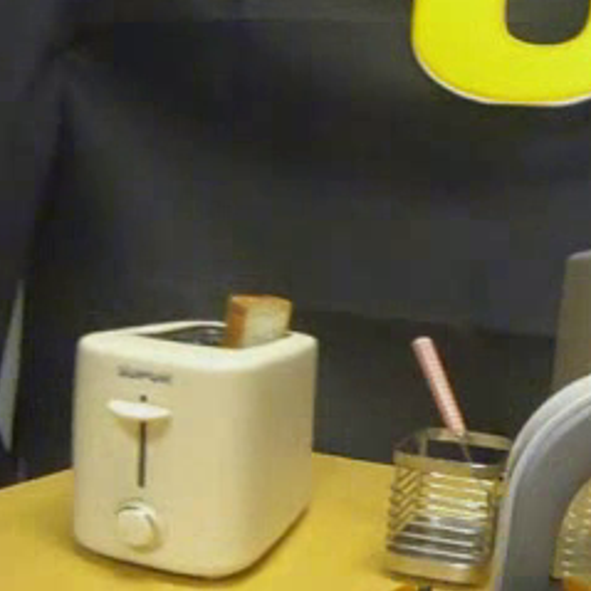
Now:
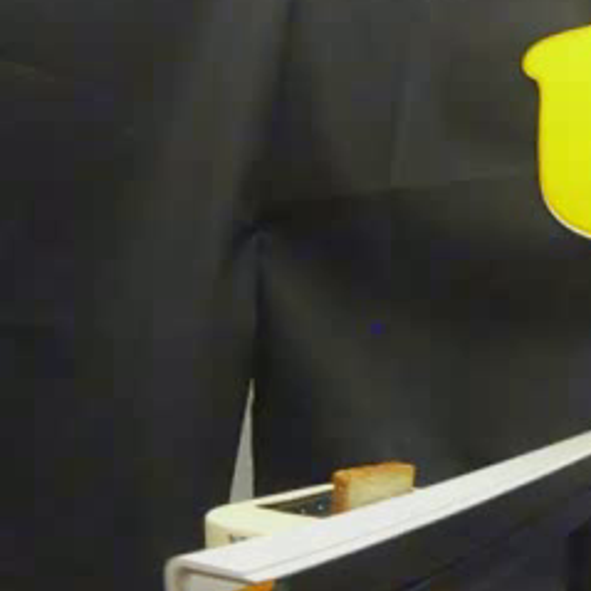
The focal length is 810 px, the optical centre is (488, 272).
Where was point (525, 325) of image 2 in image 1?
[357, 176]
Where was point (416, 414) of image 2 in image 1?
[222, 256]
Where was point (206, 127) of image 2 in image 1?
out of view
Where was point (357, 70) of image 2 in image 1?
out of view
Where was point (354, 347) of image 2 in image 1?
[164, 187]
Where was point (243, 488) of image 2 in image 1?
[13, 340]
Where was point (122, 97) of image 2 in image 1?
out of view
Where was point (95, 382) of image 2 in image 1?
out of view
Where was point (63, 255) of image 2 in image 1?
out of view
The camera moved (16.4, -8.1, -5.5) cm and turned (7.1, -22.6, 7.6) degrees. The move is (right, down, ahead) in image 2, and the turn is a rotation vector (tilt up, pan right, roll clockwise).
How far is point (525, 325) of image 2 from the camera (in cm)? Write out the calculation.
Same point in image 1: (357, 176)
Lens distortion: too large to triangulate
Estimated depth: about 92.5 cm
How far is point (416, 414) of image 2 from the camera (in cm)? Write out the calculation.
Same point in image 1: (222, 256)
Lens distortion: too large to triangulate
Estimated depth: about 98.4 cm
